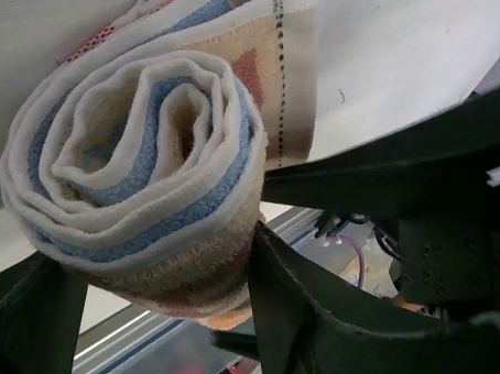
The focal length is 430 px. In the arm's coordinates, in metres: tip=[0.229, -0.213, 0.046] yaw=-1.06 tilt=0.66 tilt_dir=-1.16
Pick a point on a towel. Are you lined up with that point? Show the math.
Towel: pixel (140, 149)
Going straight down, the gripper lands at: (113, 156)
Gap right in the image ≈ -0.010 m (measured in the arm's xy plane; from this camera angle, the point appears right of the landing spot)
Gap up in the image ≈ 0.054 m
Image right, in the arm's axes = (cos(yaw), sin(yaw)) = (cos(-1.06), sin(-1.06)) = (0.489, -0.872)
Image up, in the arm's axes = (-sin(yaw), cos(yaw)) = (0.872, 0.489)
Move = gap right * image right + gap up * image up = -0.010 * (0.489, -0.872) + 0.054 * (0.872, 0.489) = (0.042, 0.035) m
Goal = tip + move = (0.229, -0.213) + (0.042, 0.035) = (0.271, -0.178) m
Length of the move = sqrt(0.042^2 + 0.035^2) = 0.055 m
Lined up (within 0.02 m)? 0.055 >= 0.02, so no
